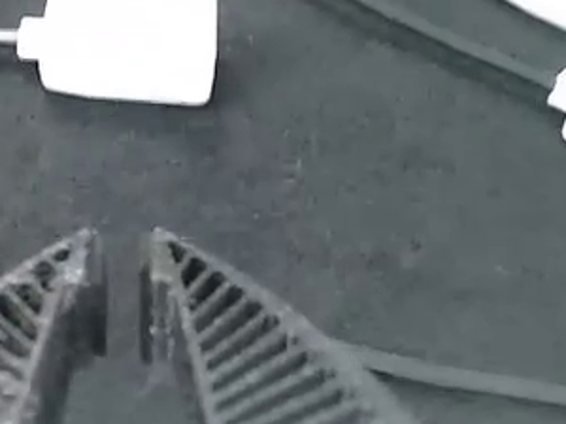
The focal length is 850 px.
Looking at this photo, what's the depth of the point at <210, 283>, in cm? 11.6 cm
If you measured straight from the point at <91, 46> to the point at <476, 74> with a ruler, what would you get, in cm? 11.3 cm
Who's closer to the camera, the point at <476, 74> or the point at <136, 181>? the point at <136, 181>
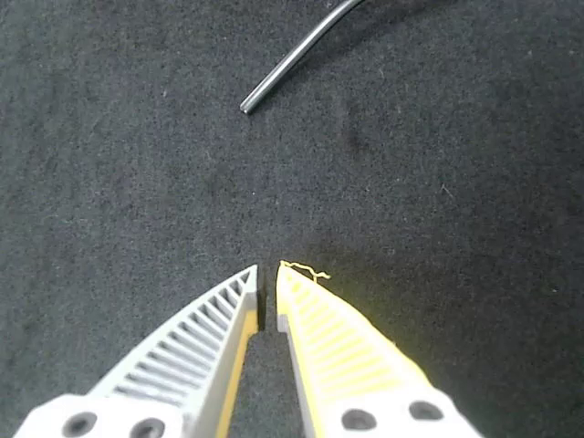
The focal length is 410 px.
Looking at this photo, what's the depth of the point at <298, 40>, in cm? 16.0 cm
If you measured straight from the point at <557, 144> to the point at <456, 321> with a ruler, what would you get, in cm? 6.8 cm
